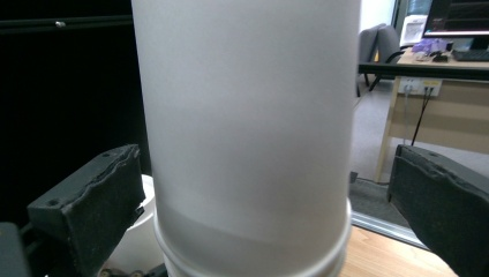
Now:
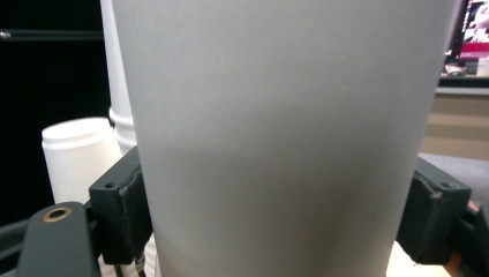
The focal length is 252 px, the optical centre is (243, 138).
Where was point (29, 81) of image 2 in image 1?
[83, 69]
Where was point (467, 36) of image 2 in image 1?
out of view
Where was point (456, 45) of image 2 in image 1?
out of view
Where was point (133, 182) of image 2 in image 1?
on the gripper
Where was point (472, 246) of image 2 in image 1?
on the gripper
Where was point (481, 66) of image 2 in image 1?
out of view
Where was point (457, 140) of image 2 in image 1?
out of view
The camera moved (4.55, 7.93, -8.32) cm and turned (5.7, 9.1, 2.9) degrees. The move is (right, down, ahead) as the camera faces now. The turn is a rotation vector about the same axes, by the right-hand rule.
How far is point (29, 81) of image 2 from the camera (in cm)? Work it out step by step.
In image 1: (83, 69)
Lens distortion: small
Without the rotation = (83, 69) rotated by (-5.7, -9.1, -2.9) degrees = (21, 98)
Disparity in y = 98 - 81 = 17 px
Pixels from centre = 98 - 138 = -40 px
Depth = (focal length · move down - pixels from centre · move ahead) / disparity = (252 · 7.93 - (-40) · (-8.32)) / 17 = (1998.36 - 332.8) / 17 = 1665.56 / 17 = 98.0 cm
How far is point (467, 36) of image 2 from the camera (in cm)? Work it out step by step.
In image 1: out of view, so can't triangulate
Depth ≈ 151.2 cm
